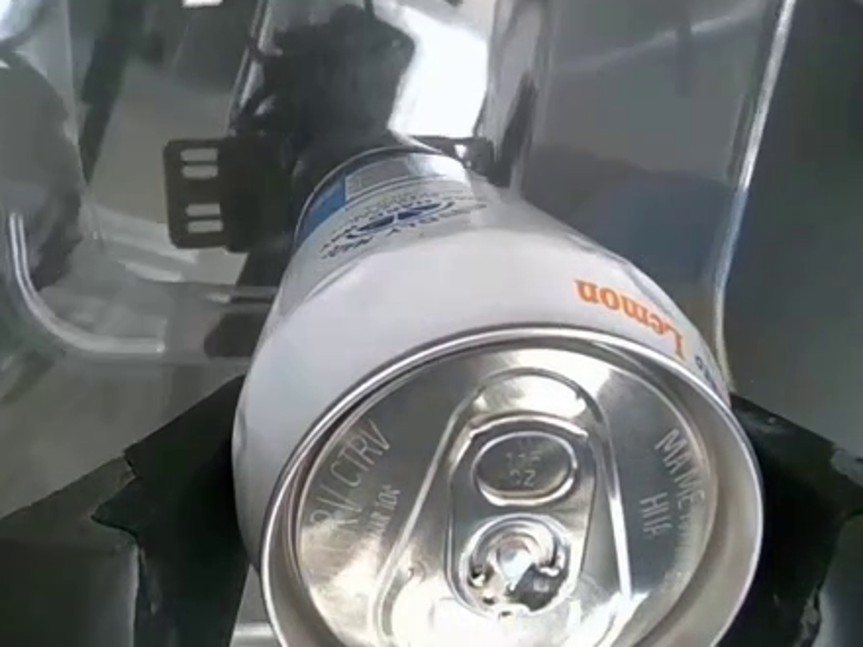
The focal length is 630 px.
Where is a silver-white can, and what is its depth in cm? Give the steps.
Position in the image: (497, 477)
Edges: (244, 397), (724, 397)
Apparent span = 724 - 244 = 480 px
Physical span ≈ 5.3 cm
Distance from the camera = focal length · physical span / apparent span = 630 · 5.3 / 480 = 7.0 cm
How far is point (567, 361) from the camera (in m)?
0.07
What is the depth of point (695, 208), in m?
0.20
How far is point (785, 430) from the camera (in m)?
0.08
